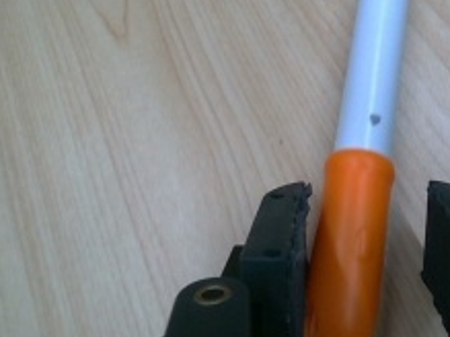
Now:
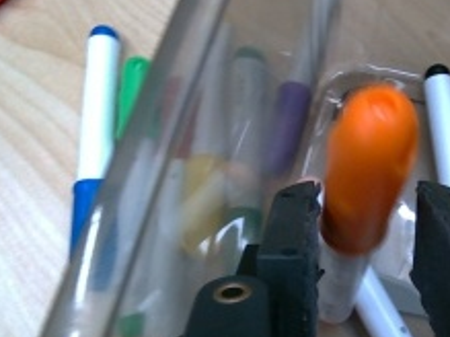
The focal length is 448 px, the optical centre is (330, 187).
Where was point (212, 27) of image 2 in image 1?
out of view
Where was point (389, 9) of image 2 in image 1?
out of view
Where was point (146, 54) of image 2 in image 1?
out of view
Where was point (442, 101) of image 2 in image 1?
out of view
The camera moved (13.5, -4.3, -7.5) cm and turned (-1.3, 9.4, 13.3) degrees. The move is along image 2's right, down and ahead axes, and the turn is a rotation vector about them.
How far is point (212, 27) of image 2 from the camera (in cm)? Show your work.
Same point in image 1: out of view, so can't triangulate
Estimated depth ~ 9.1 cm
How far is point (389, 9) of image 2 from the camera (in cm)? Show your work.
Same point in image 1: out of view, so can't triangulate
Estimated depth ~ 26.2 cm
